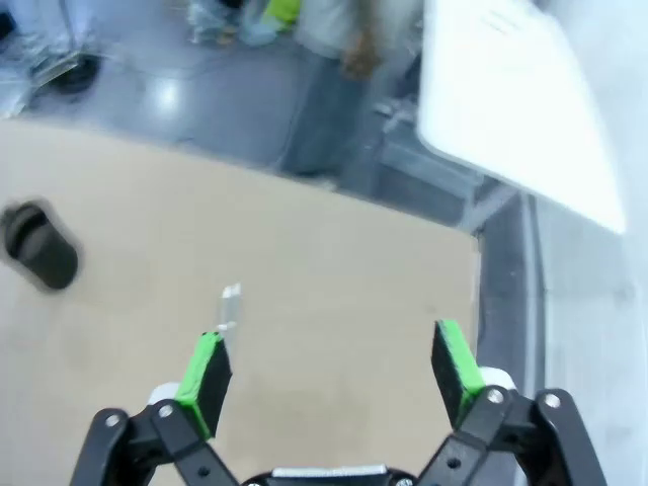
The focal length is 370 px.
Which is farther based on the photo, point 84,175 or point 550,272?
point 550,272

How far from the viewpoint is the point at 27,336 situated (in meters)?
0.356

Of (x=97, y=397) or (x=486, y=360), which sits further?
(x=486, y=360)

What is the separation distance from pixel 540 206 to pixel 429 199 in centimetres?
67.1

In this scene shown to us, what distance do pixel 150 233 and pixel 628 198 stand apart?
1.615m

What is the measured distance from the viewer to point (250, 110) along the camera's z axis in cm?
171.9

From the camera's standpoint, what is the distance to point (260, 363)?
1.362 feet

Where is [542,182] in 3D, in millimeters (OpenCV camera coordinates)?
(447, -138, 655)

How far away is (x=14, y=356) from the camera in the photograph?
1.115 ft

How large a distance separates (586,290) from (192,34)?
2.524 meters

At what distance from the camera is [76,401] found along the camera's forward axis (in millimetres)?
344

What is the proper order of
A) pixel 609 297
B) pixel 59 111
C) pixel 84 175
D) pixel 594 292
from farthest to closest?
1. pixel 59 111
2. pixel 594 292
3. pixel 609 297
4. pixel 84 175

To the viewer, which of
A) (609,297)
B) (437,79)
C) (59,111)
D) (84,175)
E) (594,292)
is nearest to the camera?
(84,175)

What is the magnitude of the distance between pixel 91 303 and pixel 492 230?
1703 millimetres

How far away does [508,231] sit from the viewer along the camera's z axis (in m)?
1.696

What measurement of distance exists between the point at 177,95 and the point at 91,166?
1.443m

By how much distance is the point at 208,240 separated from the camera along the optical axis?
18.23 inches

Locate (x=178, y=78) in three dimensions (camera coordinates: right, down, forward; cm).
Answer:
(-78.9, -92.7, 172.9)

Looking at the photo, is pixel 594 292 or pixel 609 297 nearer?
pixel 609 297

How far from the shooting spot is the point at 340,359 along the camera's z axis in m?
0.436

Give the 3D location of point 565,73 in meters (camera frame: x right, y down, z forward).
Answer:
(0.806, -0.591, 0.939)

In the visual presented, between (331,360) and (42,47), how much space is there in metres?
2.499

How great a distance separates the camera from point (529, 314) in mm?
1509
